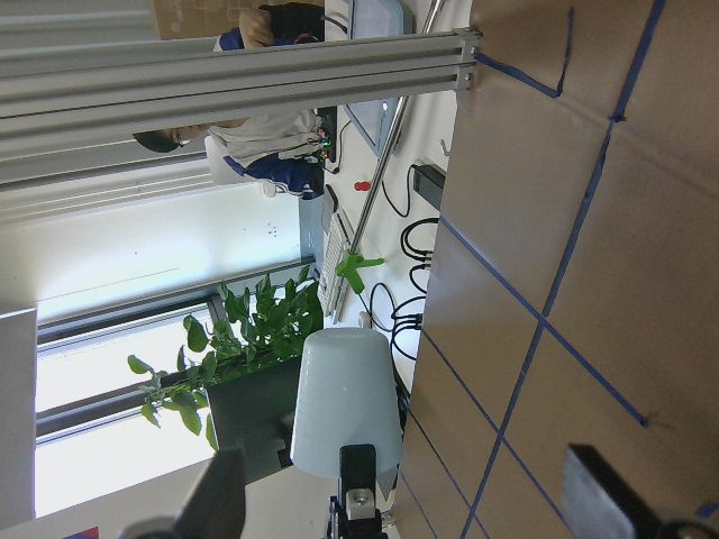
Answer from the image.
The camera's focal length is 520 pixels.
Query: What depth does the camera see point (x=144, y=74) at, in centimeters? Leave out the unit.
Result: 47.4
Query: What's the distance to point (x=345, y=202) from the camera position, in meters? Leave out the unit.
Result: 1.348
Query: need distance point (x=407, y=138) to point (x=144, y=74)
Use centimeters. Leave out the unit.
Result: 57.5
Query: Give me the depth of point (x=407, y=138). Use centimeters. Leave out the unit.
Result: 97.1
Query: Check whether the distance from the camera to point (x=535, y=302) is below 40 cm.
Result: no
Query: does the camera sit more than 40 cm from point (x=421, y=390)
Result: yes
